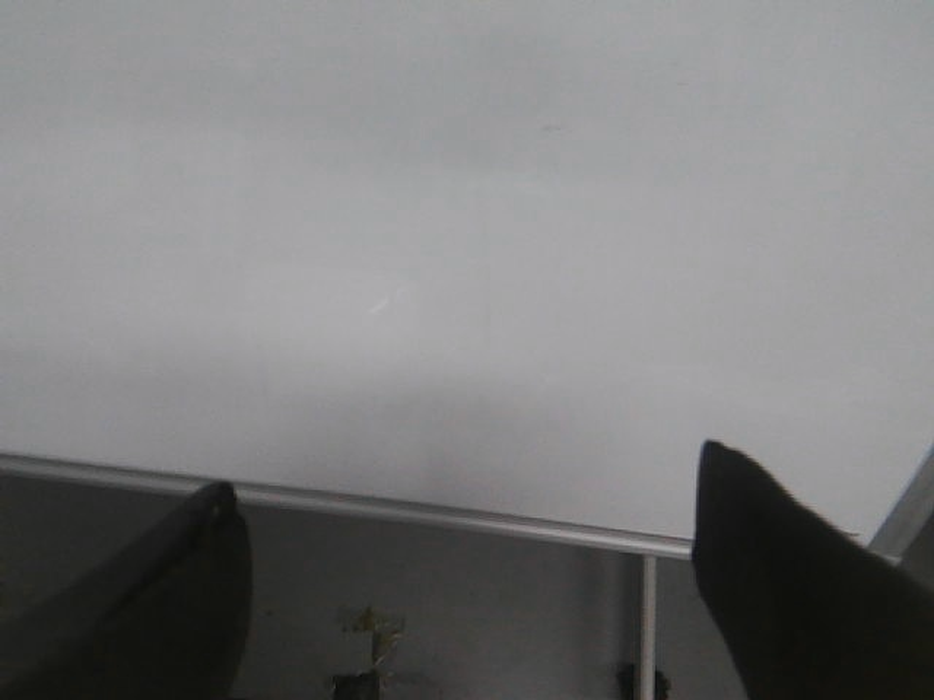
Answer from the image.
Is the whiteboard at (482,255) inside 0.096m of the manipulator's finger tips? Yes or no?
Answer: no
